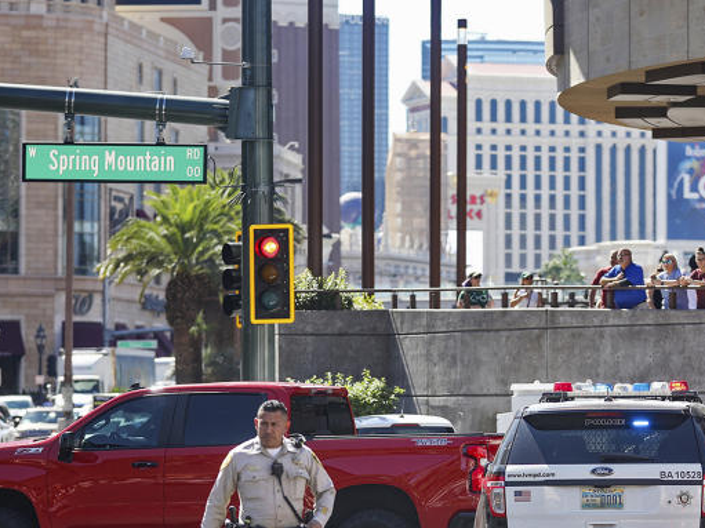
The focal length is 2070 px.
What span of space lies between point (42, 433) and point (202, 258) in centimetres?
1025

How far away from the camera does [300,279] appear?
41.4 m

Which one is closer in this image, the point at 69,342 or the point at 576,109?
the point at 576,109

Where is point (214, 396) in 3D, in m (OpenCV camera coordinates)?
(-1.33, 1.28, 20.04)

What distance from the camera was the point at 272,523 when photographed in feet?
40.6

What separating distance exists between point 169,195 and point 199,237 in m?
1.77

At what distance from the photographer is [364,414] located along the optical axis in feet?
123

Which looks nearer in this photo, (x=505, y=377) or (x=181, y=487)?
(x=181, y=487)

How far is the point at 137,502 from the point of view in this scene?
65.0 ft

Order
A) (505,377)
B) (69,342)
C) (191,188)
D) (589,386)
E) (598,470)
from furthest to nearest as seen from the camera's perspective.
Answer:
(69,342), (191,188), (505,377), (589,386), (598,470)

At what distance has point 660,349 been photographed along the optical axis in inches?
1368

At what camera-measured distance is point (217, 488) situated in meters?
12.6

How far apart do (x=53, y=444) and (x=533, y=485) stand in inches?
267

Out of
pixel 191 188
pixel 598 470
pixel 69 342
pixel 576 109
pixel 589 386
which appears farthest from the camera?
pixel 69 342

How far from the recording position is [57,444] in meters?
20.2

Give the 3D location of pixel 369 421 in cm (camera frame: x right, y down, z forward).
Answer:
(23, 216, 2844)

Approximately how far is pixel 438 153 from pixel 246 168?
84.9ft

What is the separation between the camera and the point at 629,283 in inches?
1411

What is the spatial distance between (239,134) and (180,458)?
20.7ft

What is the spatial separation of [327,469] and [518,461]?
439cm

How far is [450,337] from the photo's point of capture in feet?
126

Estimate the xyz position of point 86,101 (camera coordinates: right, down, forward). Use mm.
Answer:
(-3175, -1941, 24972)

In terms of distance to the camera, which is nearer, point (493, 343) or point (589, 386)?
point (589, 386)
